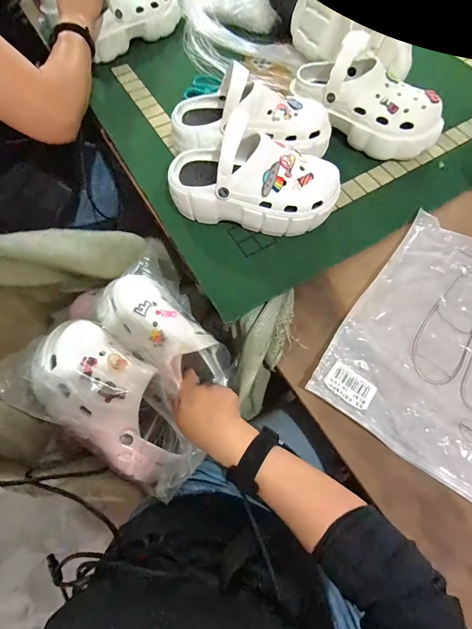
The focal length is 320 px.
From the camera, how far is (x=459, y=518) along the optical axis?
375 mm

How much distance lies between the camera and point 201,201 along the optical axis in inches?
18.45

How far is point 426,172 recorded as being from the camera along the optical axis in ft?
1.860

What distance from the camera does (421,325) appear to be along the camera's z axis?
461 millimetres

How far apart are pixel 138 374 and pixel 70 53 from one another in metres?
0.542

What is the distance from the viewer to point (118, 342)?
0.450 meters

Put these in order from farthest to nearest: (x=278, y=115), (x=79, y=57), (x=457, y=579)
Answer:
(x=79, y=57) > (x=278, y=115) > (x=457, y=579)

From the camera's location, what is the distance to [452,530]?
0.372 m

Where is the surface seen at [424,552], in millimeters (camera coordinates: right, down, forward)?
(214, 270, 368)

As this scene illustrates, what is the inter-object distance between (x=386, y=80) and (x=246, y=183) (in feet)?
1.030

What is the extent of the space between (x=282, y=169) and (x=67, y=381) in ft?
1.286

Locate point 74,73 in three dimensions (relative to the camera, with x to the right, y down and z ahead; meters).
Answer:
(-0.260, -0.390, 0.524)

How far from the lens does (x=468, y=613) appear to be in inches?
13.67

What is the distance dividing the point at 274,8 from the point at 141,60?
298 millimetres

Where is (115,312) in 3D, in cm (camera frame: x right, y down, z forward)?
(-16.5, -0.3, 44.4)

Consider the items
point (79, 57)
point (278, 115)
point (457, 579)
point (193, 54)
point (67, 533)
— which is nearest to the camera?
point (457, 579)

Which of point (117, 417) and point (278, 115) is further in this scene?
point (278, 115)

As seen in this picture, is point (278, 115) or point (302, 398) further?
point (278, 115)

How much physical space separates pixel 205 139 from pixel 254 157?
5.00 inches

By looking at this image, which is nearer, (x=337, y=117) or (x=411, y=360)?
(x=411, y=360)

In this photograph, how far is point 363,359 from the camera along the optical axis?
1.432ft

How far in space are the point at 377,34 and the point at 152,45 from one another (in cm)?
45.3

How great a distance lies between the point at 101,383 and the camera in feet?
1.319
